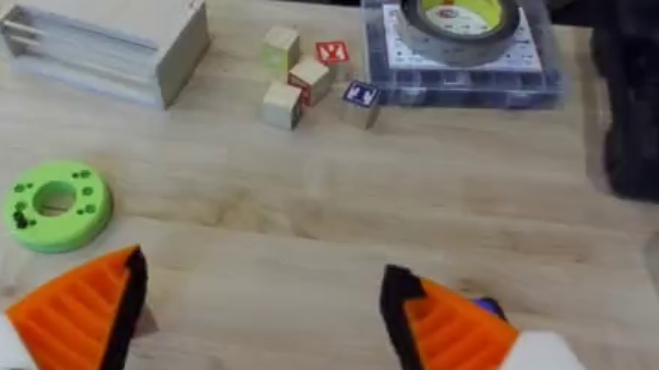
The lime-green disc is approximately 9.2 cm in width.
